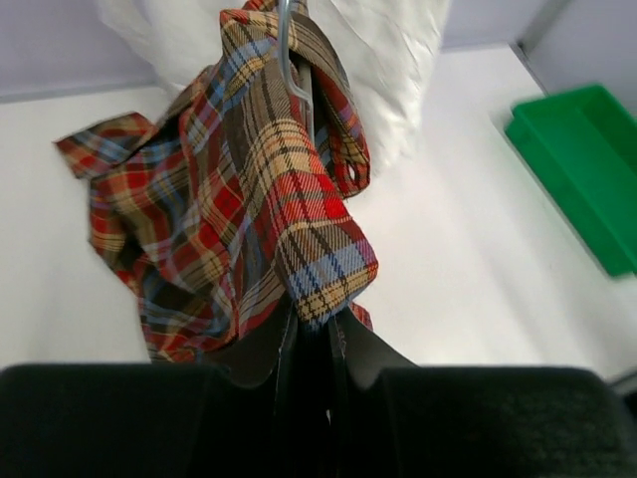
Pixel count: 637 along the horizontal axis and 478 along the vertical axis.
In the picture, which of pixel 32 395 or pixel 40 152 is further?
pixel 40 152

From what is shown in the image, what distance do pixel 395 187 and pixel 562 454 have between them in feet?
2.153

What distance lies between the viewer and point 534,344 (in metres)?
0.584

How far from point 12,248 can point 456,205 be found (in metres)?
0.676

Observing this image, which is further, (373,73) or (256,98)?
(373,73)

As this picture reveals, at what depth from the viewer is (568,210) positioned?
69.4 cm

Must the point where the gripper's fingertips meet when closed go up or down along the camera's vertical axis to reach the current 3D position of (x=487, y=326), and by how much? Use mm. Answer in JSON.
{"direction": "down", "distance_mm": 107}

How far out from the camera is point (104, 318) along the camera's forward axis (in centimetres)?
50.3

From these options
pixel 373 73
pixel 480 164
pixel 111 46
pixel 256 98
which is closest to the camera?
pixel 256 98

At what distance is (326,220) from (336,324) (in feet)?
0.109

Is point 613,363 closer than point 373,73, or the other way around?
point 373,73

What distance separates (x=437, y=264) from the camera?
2.021 feet

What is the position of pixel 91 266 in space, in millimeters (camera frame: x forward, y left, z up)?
(529, 315, -33)

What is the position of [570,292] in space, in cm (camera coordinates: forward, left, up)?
(63.5, -41.4, -8.2)

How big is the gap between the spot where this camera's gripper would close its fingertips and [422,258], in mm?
495

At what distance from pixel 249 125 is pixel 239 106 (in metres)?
0.016

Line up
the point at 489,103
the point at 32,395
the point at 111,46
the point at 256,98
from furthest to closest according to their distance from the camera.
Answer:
the point at 489,103
the point at 111,46
the point at 256,98
the point at 32,395

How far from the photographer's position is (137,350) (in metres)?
0.493

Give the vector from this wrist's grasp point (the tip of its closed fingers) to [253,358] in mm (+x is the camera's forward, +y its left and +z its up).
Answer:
(-72, 11, -4)

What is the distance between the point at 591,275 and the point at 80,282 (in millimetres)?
800

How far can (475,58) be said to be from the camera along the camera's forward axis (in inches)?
33.82

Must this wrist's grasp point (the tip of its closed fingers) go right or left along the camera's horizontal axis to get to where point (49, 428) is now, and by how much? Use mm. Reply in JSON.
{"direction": "left", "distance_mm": 20}

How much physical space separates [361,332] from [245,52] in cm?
13.3

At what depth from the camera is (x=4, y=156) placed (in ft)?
1.893

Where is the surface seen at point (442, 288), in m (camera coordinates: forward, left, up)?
(0.599, -0.189, -0.071)

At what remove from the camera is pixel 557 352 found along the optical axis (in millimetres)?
585

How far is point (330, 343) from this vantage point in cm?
9.1
